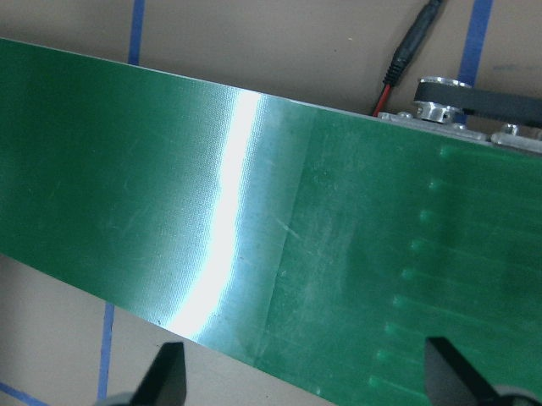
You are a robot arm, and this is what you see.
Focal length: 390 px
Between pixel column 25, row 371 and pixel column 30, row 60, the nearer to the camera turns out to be pixel column 30, row 60.
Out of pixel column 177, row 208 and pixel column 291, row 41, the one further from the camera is pixel column 291, row 41.
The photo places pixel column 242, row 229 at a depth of 218 mm.
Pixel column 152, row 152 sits 234 mm from the camera.
